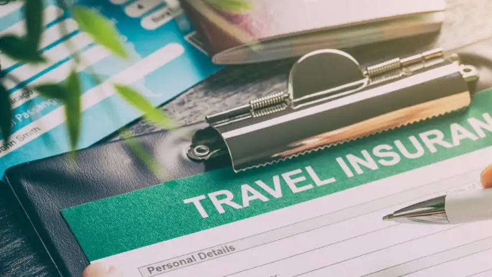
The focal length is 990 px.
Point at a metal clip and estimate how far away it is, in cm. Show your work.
Position in the image: (336, 107)
Opposite edges: (189, 147), (475, 70)
Span in the image = sqrt((475 - 189)^2 + (147 - 70)^2) = 296 px
Real span ≈ 11.5 cm
Depth = focal length * real span / span in the image = 990 * 11.5 / 296 = 38.5 cm
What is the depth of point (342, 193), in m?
0.374
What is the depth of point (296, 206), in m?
0.369
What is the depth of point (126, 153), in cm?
38.0
